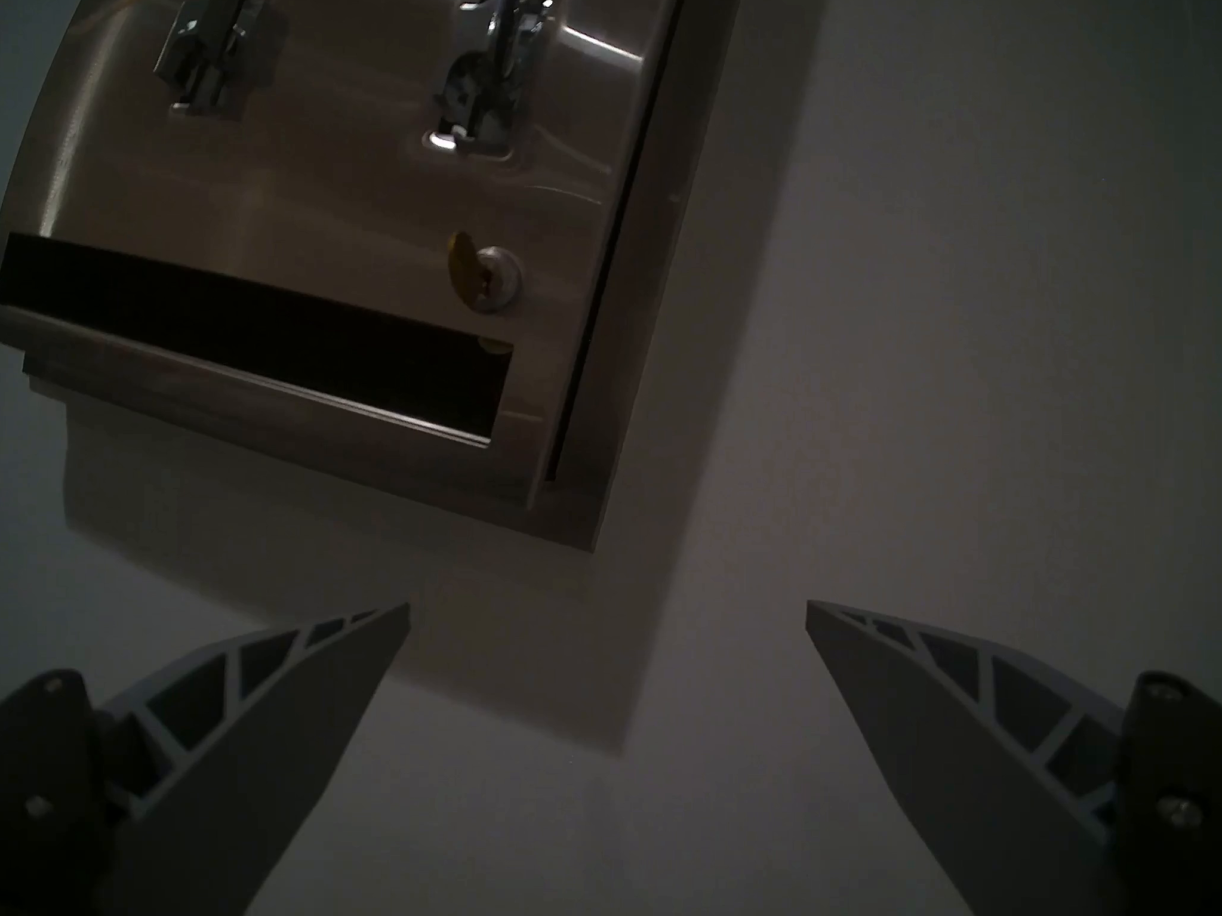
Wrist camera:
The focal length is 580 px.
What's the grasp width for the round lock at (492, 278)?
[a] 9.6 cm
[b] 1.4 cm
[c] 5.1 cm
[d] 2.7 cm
d

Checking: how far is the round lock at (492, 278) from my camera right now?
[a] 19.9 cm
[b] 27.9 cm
a

